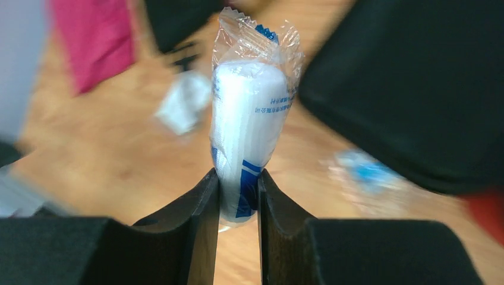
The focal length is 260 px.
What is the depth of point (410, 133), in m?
0.23
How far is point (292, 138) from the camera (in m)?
0.34
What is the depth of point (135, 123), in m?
0.45
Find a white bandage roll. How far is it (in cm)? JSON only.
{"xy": [252, 101], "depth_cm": 9.7}
